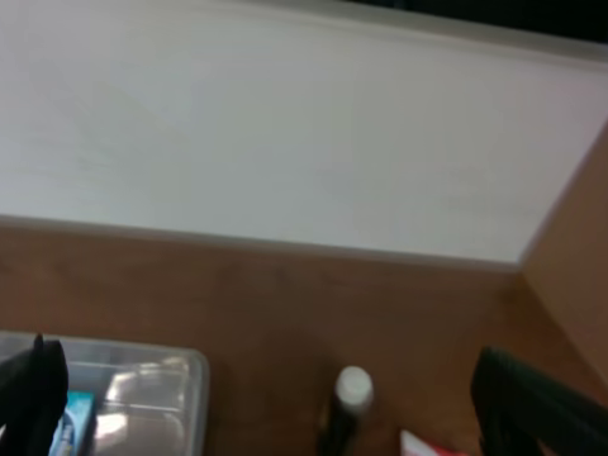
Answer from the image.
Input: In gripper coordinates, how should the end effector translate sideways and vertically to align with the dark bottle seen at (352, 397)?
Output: Go 7.7cm to the right and 23.4cm down.
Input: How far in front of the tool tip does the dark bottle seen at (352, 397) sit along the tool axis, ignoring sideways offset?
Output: Close to 21.2cm.
